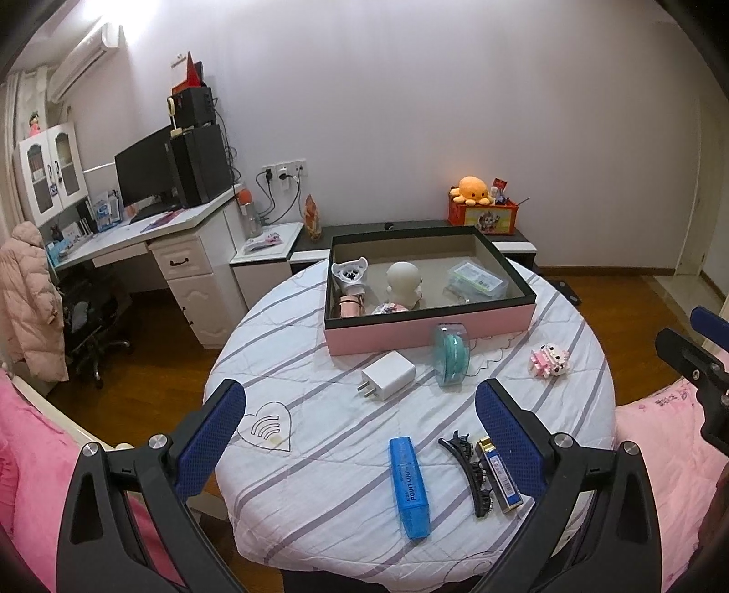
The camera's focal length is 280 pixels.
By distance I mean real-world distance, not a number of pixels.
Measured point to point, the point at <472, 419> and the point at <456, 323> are 12.0 cm apart.
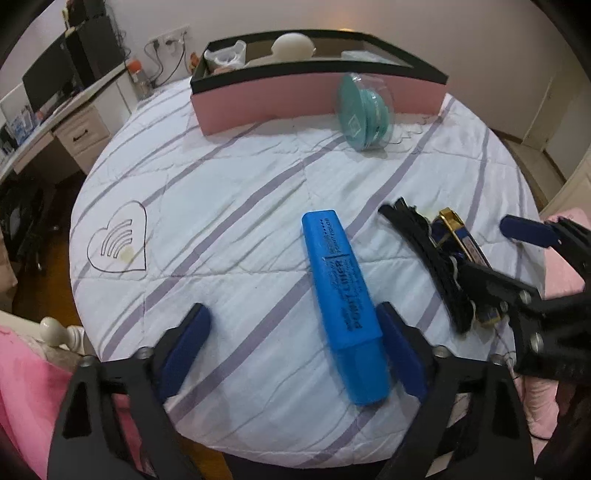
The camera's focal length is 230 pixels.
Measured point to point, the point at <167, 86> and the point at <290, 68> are 128.2 cm apart.
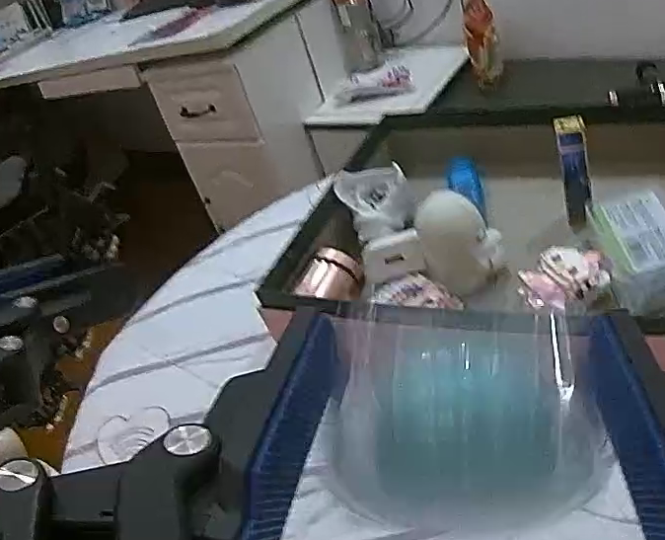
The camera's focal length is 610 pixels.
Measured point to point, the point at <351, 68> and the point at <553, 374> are 151.5 cm apart.
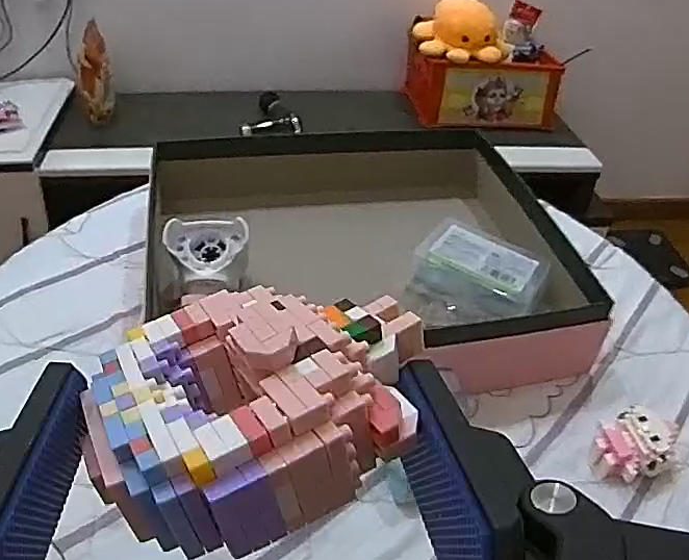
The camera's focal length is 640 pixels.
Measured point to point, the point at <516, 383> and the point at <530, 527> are 32.5 cm apart.
